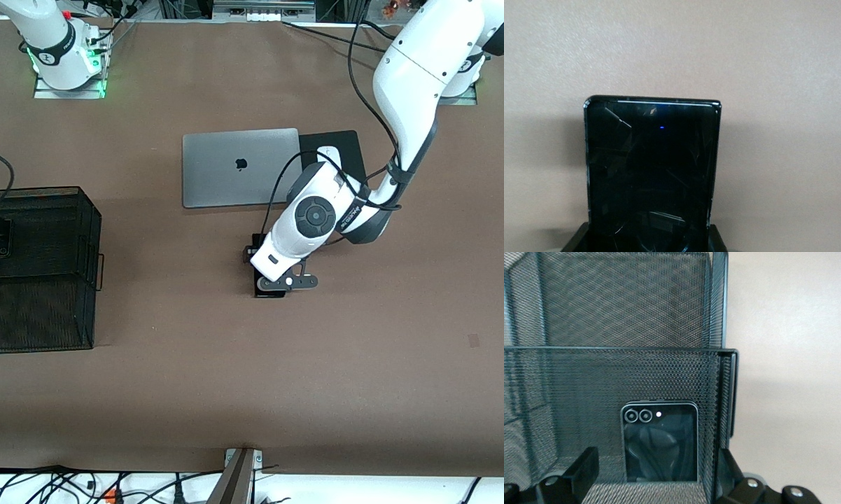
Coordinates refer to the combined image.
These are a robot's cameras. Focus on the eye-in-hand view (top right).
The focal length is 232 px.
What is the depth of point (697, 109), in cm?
11.5
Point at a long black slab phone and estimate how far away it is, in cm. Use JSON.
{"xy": [651, 184], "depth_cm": 12.7}
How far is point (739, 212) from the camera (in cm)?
16.6
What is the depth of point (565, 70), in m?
0.13
